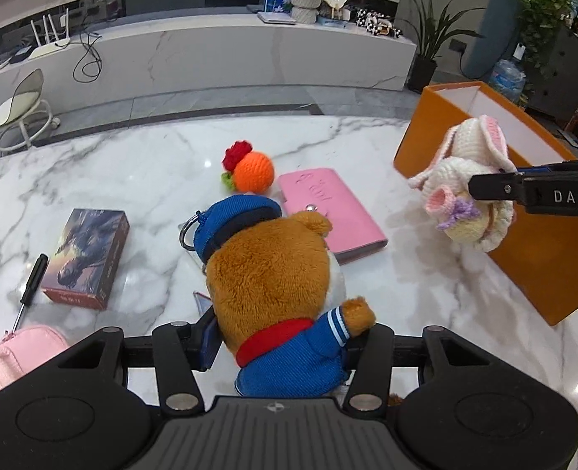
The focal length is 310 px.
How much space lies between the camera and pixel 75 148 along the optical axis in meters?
0.335

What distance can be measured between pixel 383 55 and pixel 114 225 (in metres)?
1.606

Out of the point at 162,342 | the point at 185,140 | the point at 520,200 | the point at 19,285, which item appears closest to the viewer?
the point at 162,342

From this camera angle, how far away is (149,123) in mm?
1071

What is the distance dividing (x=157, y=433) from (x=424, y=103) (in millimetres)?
367

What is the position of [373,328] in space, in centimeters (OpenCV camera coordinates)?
(2.9, 3.2, 10.2)

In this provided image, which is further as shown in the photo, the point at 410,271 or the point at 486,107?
the point at 486,107

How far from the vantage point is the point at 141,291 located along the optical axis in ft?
0.768

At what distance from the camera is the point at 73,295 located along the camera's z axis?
0.650ft

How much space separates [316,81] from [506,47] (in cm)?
181.2

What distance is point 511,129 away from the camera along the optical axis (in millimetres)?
391

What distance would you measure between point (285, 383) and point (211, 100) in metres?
1.323

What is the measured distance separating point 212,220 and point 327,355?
0.072 m

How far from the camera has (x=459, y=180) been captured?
21.5 centimetres

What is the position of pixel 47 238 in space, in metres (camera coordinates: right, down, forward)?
(-0.244, 0.003, 0.247)

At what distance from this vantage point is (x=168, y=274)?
0.815 feet

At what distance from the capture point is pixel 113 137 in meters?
0.355

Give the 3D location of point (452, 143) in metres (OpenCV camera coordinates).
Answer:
(0.147, -0.082, 0.244)

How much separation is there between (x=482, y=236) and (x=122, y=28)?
1.539 m

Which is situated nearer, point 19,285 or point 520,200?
point 520,200

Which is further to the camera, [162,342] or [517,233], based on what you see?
[517,233]

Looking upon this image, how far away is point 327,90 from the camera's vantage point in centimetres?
141.9

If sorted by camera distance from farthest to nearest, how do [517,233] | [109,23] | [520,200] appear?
1. [109,23]
2. [517,233]
3. [520,200]
